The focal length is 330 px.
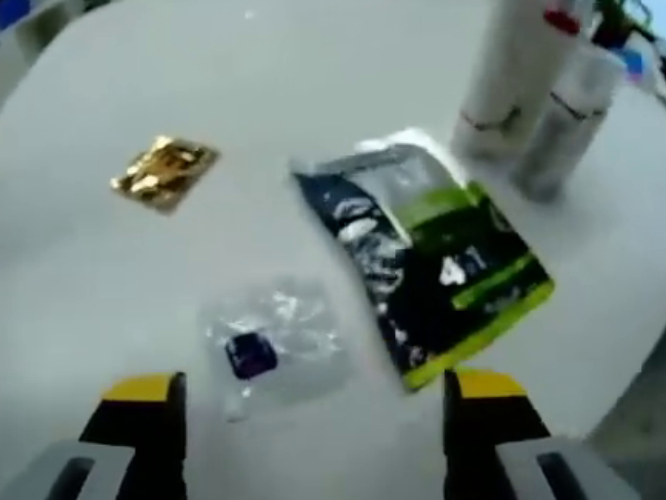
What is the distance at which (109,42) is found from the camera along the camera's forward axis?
1.199 ft

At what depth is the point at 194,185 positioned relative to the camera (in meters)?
0.20

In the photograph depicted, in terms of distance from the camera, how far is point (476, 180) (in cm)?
21.8

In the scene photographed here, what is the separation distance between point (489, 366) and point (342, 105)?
0.735ft

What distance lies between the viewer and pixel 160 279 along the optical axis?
0.547 feet

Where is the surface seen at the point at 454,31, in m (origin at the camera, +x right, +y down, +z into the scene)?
(0.194, -0.325, 0.390)

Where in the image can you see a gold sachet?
(162, 170)

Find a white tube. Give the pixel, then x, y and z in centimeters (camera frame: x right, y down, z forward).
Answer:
(516, 48), at (11.5, -11.9, 14.7)

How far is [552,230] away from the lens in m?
0.20

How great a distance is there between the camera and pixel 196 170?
21.0 centimetres

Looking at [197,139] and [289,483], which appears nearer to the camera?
[289,483]

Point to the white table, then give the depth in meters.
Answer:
(288, 56), 0.304 meters

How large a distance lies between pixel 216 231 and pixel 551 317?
0.21m

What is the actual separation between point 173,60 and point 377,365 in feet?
1.25

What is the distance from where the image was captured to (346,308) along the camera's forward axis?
0.17 m

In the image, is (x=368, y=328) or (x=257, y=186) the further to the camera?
(x=257, y=186)

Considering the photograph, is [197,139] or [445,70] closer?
[197,139]

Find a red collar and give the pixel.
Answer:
[562,20]

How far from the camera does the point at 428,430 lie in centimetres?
13.5

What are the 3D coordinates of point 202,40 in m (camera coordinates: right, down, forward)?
(-0.164, -0.271, 0.334)

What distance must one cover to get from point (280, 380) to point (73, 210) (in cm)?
19.9

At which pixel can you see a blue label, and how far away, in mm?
[253,356], 148 mm
